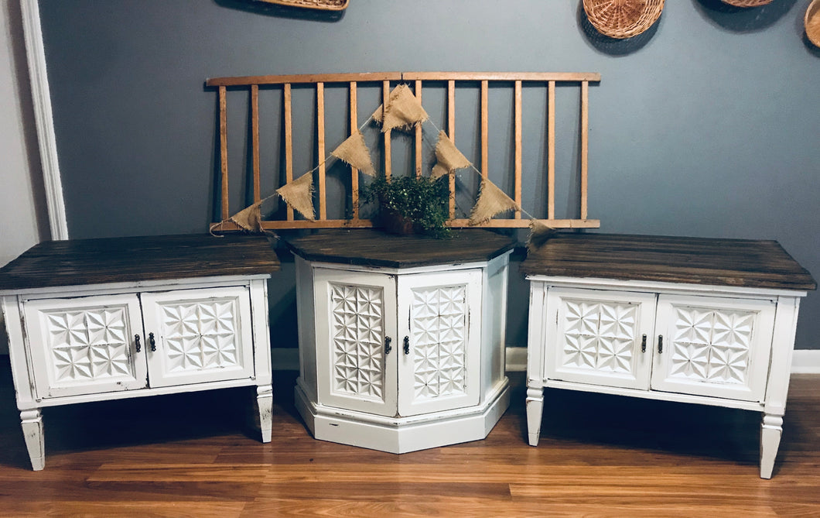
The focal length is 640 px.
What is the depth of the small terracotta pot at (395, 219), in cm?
233.6
